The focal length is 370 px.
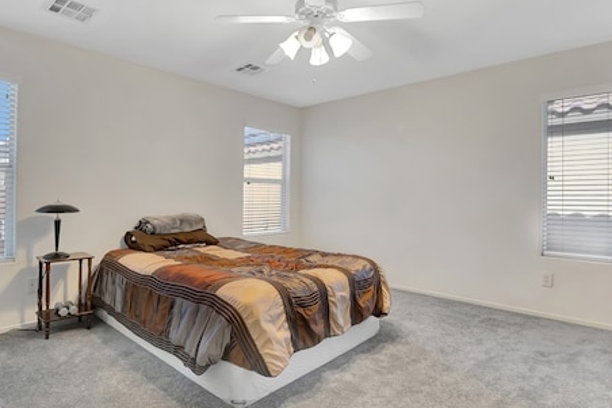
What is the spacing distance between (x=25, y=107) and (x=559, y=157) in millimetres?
4919

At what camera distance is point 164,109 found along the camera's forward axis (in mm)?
3942

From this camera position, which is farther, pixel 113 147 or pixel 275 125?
pixel 275 125

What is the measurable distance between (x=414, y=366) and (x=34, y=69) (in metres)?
3.83

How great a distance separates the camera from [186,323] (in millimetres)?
2212

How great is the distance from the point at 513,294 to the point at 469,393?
2097 mm

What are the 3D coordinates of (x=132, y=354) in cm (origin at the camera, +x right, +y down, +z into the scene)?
(-127, 109, 257)

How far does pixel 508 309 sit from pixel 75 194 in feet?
14.5

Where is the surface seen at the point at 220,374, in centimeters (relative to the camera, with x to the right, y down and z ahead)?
(-49, 95, 205)

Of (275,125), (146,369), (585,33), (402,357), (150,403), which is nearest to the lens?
(150,403)

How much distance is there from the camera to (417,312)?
386cm

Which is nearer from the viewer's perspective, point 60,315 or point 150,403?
point 150,403

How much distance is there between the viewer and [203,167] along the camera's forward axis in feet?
14.4

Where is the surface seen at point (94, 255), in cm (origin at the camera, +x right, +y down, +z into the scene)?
(-205, 49, 335)

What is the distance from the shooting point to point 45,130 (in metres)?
3.00

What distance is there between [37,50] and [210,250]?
7.73ft

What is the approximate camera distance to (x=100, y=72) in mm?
3376

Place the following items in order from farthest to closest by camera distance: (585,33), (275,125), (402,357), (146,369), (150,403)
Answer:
(275,125), (585,33), (402,357), (146,369), (150,403)

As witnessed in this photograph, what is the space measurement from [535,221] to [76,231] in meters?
4.43

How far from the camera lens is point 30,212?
292 centimetres

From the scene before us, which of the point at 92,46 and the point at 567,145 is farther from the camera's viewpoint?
the point at 567,145

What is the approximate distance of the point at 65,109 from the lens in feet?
10.3

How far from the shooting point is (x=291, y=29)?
3.03 meters
